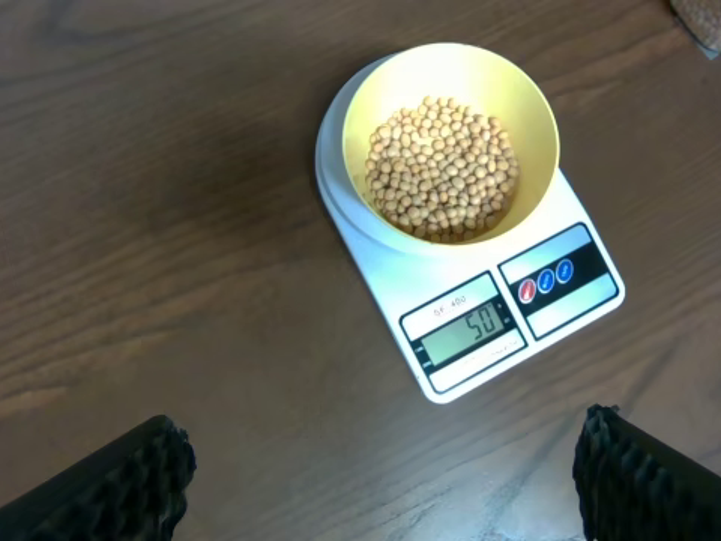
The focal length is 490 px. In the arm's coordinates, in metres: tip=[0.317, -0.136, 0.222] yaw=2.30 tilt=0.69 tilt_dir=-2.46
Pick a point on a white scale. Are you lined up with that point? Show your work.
White scale: at (476, 310)
Where the gripper would land if lowered vertically: (368, 404)
Gap right in the picture ≈ 0.068 m
Gap up in the picture ≈ 0.060 m
Picture right, in the arm's axes = (cos(yaw), sin(yaw)) = (cos(2.30), sin(2.30)) = (-0.666, 0.746)
Picture up, in the arm's axes = (-sin(yaw), cos(yaw)) = (-0.746, -0.666)
Move = gap right × picture right + gap up × picture up = 0.068 × (-0.666, 0.746) + 0.060 × (-0.746, -0.666) = (-0.090, 0.011) m
New position = tip + move = (0.317, -0.136) + (-0.090, 0.011) = (0.227, -0.125) m
Length of the move = √((-0.090)² + 0.011²) = 0.091 m
Lined up (within 0.02 m)? 0.091 ≥ 0.02, so no
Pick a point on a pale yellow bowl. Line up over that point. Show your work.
Pale yellow bowl: at (452, 69)
Where the gripper would land if lowered vertically: (368, 404)
Gap right in the picture ≈ 0.046 m
Gap up in the picture ≈ 0.195 m
Picture right, in the arm's axes = (cos(yaw), sin(yaw)) = (cos(2.30), sin(2.30)) = (-0.666, 0.746)
Picture up, in the arm's axes = (-sin(yaw), cos(yaw)) = (-0.746, -0.666)
Move = gap right × picture right + gap up × picture up = 0.046 × (-0.666, 0.746) + 0.195 × (-0.746, -0.666) = (-0.176, -0.096) m
New position = tip + move = (0.317, -0.136) + (-0.176, -0.096) = (0.141, -0.232) m
Length of the move = √((-0.176)² + (-0.096)²) = 0.200 m
Lined up to begin with (within 0.02 m)? 0.200 ≥ 0.02, so no
